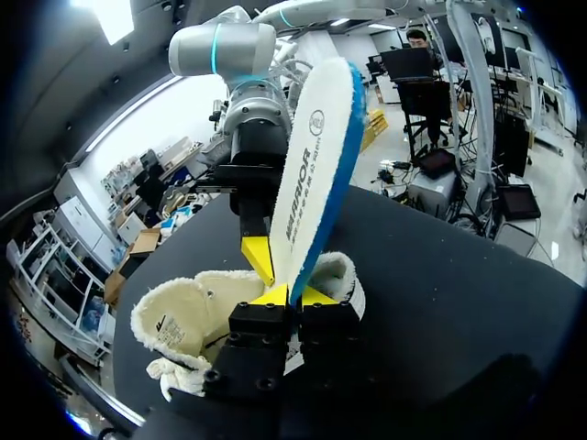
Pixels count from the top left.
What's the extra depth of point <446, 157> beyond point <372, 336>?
697mm
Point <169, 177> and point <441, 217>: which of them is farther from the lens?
point <169, 177>
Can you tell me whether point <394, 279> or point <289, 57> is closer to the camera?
point <394, 279>
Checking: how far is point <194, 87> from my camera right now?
3173mm
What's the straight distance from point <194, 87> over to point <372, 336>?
4799mm
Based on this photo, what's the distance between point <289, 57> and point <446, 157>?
1191mm
